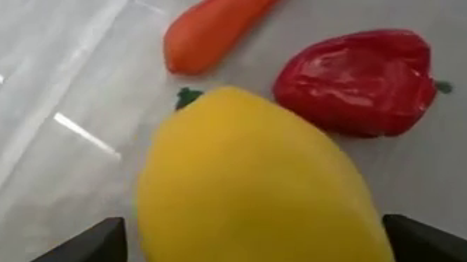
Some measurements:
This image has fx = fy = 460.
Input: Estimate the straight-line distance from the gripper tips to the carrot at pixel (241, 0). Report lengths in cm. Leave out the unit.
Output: 6
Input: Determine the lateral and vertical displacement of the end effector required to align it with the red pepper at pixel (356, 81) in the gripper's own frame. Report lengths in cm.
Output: 2 right, 4 up
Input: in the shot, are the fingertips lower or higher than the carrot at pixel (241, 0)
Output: lower
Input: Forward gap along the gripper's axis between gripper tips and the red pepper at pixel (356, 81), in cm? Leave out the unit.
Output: 1
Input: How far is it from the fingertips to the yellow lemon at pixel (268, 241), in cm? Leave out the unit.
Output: 3
